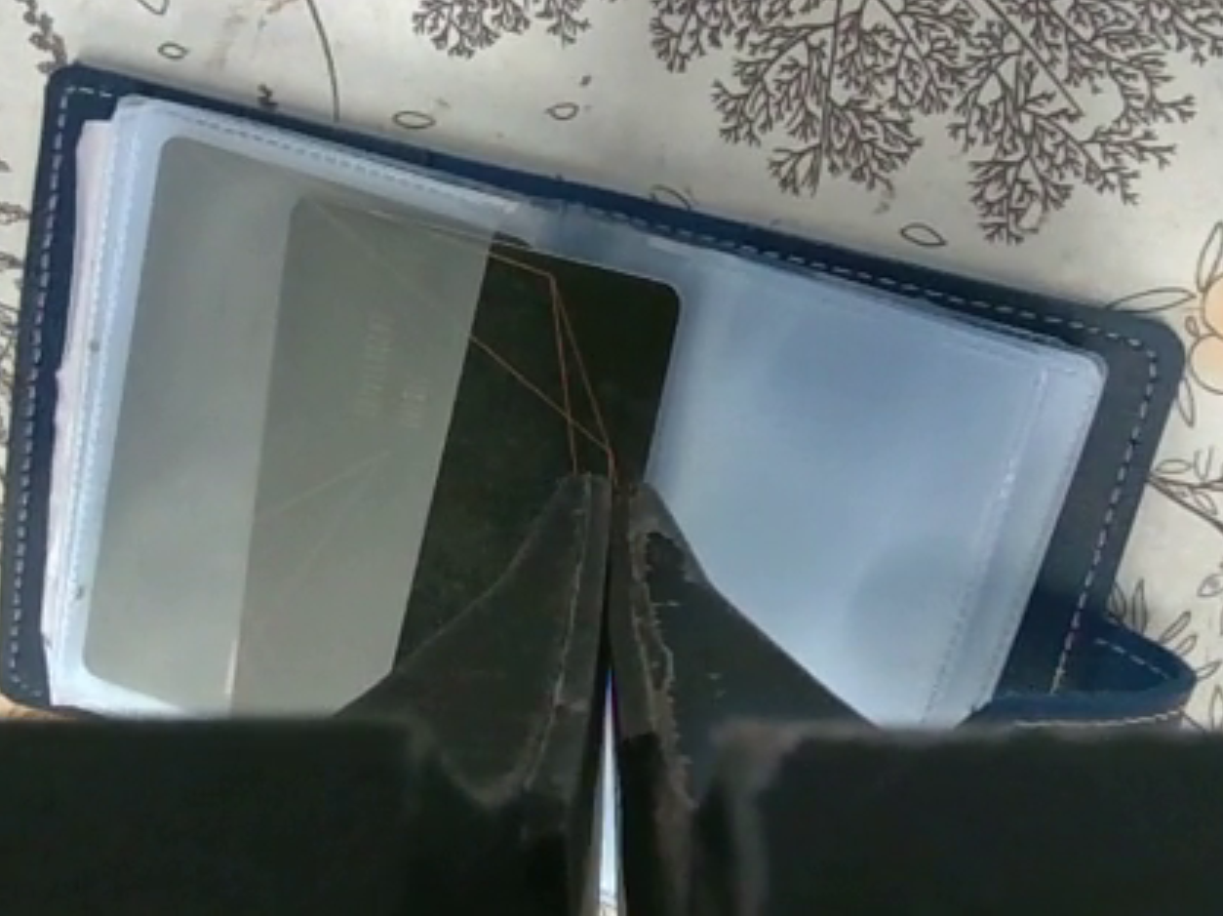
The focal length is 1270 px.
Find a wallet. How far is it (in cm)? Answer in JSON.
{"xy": [370, 329], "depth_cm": 17.9}
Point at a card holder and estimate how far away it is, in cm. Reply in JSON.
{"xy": [911, 335], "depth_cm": 16.5}
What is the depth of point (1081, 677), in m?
0.171
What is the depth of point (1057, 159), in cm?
15.9
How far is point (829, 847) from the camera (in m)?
0.032
